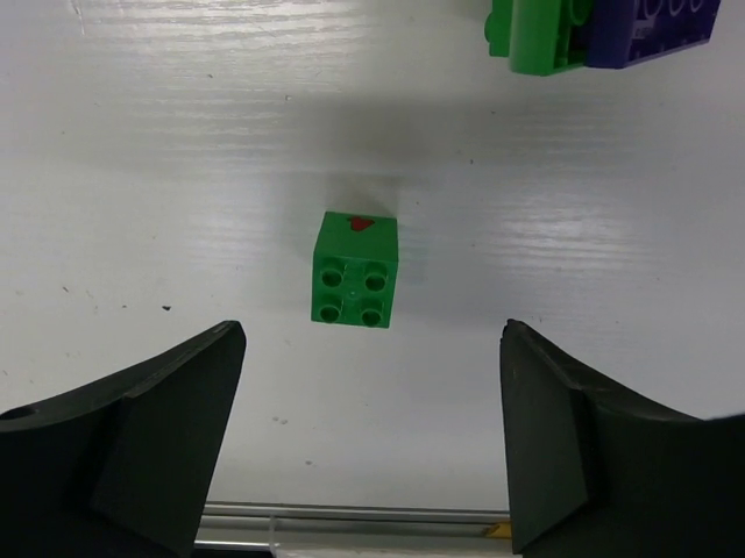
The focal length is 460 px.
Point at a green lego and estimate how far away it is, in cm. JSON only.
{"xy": [355, 255], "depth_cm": 16.7}
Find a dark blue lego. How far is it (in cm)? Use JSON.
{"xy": [634, 31], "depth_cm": 10.7}
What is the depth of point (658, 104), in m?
0.17
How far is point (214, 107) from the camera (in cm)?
17.7
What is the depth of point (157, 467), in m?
0.09
